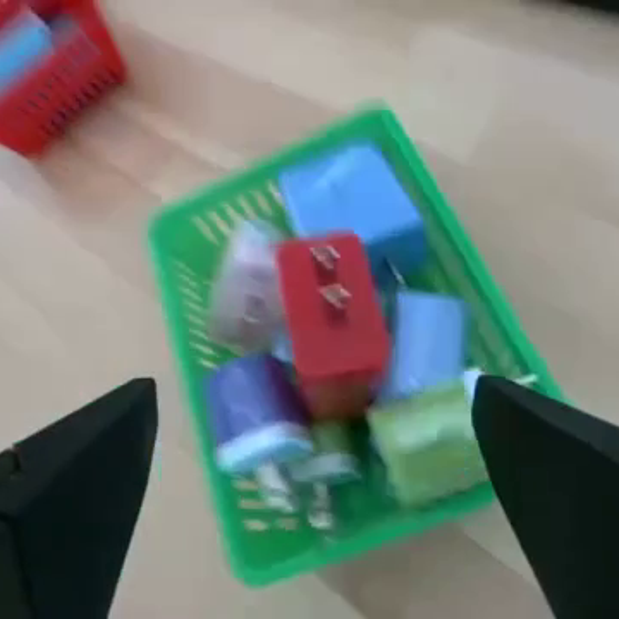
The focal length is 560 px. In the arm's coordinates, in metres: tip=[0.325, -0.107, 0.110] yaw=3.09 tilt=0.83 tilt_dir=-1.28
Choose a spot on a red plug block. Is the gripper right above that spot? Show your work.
Red plug block: at (337, 334)
Going straight down, the gripper lands at: (376, 446)
Error right in the image ≈ -0.007 m
Error up in the image ≈ 0.030 m
Image right, in the arm's axes = (cos(yaw), sin(yaw)) = (cos(3.09), sin(3.09)) = (-0.999, 0.052)
Image up, in the arm's axes = (-sin(yaw), cos(yaw)) = (-0.052, -0.999)
Move = error right · image right + error up · image up = -0.007 · (-0.999, 0.052) + 0.030 · (-0.052, -0.999) = (0.005, -0.030) m
Target = tip + move = (0.325, -0.107) + (0.005, -0.030) = (0.330, -0.137) m
Distance to move = √(0.005² + (-0.030)²) = 0.030 m
Lined up (within 0.02 m)? 0.030 ≥ 0.02, so no
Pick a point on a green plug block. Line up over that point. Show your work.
Green plug block: at (422, 429)
Going straight down, the gripper lands at: (376, 446)
Error right in the image ≈ 0.014 m
Error up in the image ≈ 0.004 m
Image right, in the arm's axes = (cos(yaw), sin(yaw)) = (cos(3.09), sin(3.09)) = (-0.999, 0.052)
Image up, in the arm's axes = (-sin(yaw), cos(yaw)) = (-0.052, -0.999)
Move = error right · image right + error up · image up = 0.014 · (-0.999, 0.052) + 0.004 · (-0.052, -0.999) = (-0.014, -0.003) m
Target = tip + move = (0.325, -0.107) + (-0.014, -0.003) = (0.311, -0.110) m
Distance to move = √((-0.014)² + (-0.003)²) = 0.014 m
Lined up before moving (within 0.02 m)? 0.014 < 0.02, so yes
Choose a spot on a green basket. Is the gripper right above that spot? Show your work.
Green basket: at (277, 549)
Going straight down, the gripper lands at: (376, 446)
Error right in the image ≈ -0.038 m
Error up in the image ≈ -0.027 m
Image right, in the arm's axes = (cos(yaw), sin(yaw)) = (cos(3.09), sin(3.09)) = (-0.999, 0.052)
Image up, in the arm's axes = (-sin(yaw), cos(yaw)) = (-0.052, -0.999)
Move = error right · image right + error up · image up = -0.038 · (-0.999, 0.052) + (-0.027) · (-0.052, -0.999) = (0.039, 0.025) m
Target = tip + move = (0.325, -0.107) + (0.039, 0.025) = (0.364, -0.082) m
Distance to move = √(0.039² + 0.025²) = 0.046 m
Lined up (within 0.02 m)? 0.046 ≥ 0.02, so no
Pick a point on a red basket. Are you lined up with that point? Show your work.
Red basket: at (21, 117)
Going straight down, the gripper lands at: (376, 446)
Error right in the image ≈ -0.208 m
Error up in the image ≈ 0.214 m
Image right, in the arm's axes = (cos(yaw), sin(yaw)) = (cos(3.09), sin(3.09)) = (-0.999, 0.052)
Image up, in the arm's axes = (-sin(yaw), cos(yaw)) = (-0.052, -0.999)
Move = error right · image right + error up · image up = -0.208 · (-0.999, 0.052) + 0.214 · (-0.052, -0.999) = (0.197, -0.225) m
Target = tip + move = (0.325, -0.107) + (0.197, -0.225) = (0.522, -0.332) m
Distance to move = √(0.197² + (-0.225)²) = 0.299 m
Lined up (within 0.02 m)? 0.299 ≥ 0.02, so no
